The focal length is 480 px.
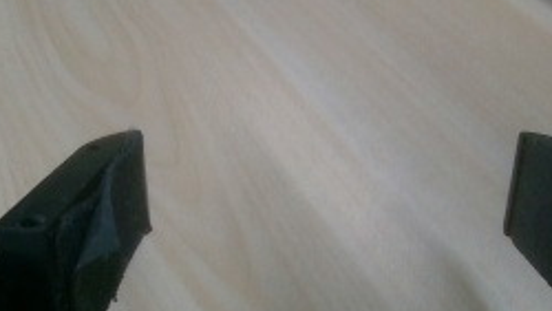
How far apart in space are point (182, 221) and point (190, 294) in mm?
22

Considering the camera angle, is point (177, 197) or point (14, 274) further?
point (177, 197)

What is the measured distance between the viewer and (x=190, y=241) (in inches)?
5.57

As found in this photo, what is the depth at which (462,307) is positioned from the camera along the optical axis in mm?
125

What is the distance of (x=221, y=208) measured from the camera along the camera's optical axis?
145 mm

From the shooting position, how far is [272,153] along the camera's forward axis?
0.498 feet

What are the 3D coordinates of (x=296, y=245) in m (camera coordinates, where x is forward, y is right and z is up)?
(0.137, 0.006, -0.025)

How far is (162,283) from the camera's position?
0.449ft

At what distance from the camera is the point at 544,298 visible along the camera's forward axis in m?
0.12

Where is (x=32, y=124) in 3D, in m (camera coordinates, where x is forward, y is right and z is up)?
(0.168, -0.086, 0.011)

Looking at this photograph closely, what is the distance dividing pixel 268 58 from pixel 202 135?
3.7 centimetres

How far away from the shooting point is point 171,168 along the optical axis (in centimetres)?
15.3

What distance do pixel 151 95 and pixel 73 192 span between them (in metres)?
0.10

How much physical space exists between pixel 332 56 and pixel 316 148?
0.122ft

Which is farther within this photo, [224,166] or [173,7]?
[173,7]

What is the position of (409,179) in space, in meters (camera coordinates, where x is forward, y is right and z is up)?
(0.142, 0.039, -0.007)

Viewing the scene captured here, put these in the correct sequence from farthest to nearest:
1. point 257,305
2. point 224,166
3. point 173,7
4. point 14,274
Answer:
point 173,7 → point 224,166 → point 257,305 → point 14,274

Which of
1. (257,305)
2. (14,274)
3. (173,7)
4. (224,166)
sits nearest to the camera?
(14,274)

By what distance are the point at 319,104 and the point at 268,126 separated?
0.060 feet

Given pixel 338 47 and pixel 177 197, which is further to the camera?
pixel 338 47

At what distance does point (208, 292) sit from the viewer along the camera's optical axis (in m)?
0.13

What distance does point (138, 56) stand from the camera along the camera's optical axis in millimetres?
177
